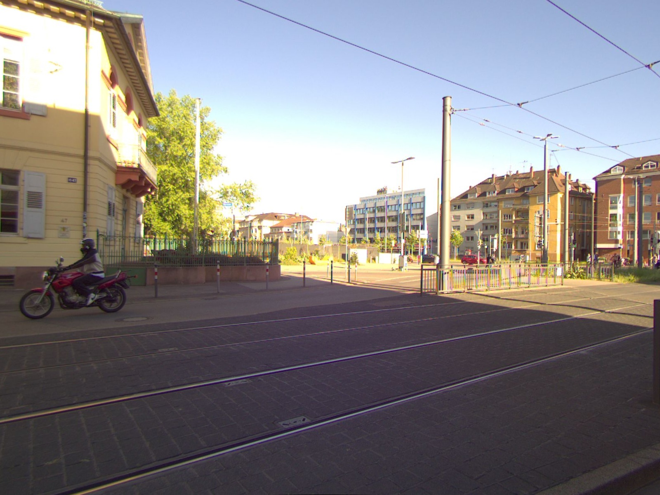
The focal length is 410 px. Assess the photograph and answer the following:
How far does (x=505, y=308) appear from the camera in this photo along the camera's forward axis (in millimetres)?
9714

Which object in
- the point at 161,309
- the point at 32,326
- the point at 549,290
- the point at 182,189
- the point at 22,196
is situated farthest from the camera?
the point at 182,189

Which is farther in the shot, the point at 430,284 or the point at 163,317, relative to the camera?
the point at 430,284

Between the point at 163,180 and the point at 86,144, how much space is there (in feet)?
141

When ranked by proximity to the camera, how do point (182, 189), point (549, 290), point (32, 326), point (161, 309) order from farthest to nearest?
point (182, 189)
point (549, 290)
point (161, 309)
point (32, 326)

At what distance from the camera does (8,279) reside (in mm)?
12752

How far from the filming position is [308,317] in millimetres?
8080

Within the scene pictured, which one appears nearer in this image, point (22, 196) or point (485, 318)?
point (485, 318)

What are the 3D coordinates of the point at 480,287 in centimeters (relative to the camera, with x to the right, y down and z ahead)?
(539, 137, 1460)

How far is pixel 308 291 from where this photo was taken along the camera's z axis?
13.7 m

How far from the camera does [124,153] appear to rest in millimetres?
16731

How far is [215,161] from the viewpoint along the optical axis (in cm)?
6113

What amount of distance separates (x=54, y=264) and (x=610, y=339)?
15.1 meters

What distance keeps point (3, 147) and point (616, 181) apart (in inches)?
3708

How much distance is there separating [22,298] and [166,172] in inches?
1710

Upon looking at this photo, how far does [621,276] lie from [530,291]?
11754mm

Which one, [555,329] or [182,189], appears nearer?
[555,329]

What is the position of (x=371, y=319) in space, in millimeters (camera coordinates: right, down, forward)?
(806, 1377, 8023)

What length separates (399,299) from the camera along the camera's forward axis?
36.1 ft

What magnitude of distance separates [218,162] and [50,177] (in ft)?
163

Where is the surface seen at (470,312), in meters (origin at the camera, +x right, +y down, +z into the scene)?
(3.11, 1.39, 9.03)

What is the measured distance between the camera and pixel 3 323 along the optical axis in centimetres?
756

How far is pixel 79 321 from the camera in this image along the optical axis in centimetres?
773
